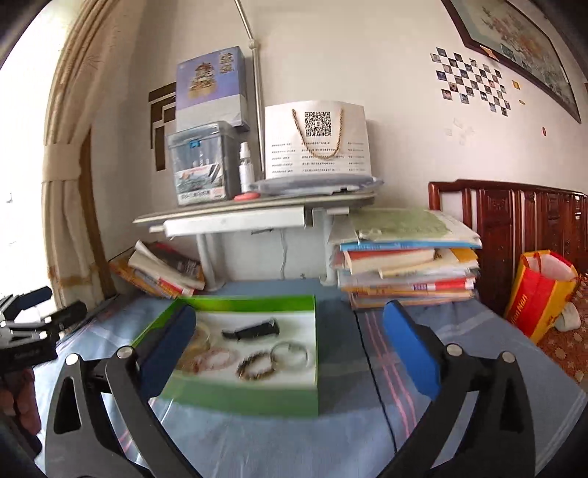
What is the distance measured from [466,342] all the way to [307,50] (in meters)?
0.822

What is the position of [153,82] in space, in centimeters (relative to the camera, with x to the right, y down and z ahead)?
(-48.4, -54.8, 54.0)

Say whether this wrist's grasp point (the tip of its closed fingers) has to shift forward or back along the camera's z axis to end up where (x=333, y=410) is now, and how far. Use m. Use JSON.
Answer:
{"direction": "forward", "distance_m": 0.091}

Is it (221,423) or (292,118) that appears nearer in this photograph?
(221,423)

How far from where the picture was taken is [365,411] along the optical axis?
0.209m

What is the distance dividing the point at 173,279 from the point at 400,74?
89.6cm

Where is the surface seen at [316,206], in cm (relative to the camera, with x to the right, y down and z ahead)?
(3.9, -5.0, 34.1)

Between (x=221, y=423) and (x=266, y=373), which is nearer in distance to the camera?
(x=221, y=423)

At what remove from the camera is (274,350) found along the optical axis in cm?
34.7

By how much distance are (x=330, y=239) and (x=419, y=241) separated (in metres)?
0.168

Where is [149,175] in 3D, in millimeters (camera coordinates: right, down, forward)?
(-465, -210, 621)

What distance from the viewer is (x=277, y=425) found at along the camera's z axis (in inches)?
8.07

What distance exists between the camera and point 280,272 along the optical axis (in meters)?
0.673

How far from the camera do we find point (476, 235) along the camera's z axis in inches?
13.28

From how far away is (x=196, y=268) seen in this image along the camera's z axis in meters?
0.627

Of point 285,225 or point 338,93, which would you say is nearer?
point 285,225

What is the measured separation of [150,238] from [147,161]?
26.2 centimetres

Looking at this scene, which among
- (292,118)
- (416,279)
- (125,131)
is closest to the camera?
(416,279)

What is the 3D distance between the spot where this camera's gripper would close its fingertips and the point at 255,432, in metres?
0.210

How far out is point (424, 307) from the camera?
38.7 cm

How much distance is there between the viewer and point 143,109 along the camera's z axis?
56.5 centimetres

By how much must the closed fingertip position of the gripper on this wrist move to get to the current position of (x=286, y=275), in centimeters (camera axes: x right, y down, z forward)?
(-1.4, 7.2, 54.5)

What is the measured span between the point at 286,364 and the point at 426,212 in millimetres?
468

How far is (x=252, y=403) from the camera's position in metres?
0.209

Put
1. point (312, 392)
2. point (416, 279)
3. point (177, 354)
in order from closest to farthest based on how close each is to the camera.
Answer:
point (177, 354) < point (312, 392) < point (416, 279)

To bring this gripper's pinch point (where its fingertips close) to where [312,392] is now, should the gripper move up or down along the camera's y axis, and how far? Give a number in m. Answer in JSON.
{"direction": "down", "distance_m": 0.123}

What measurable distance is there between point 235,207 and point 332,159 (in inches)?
9.86
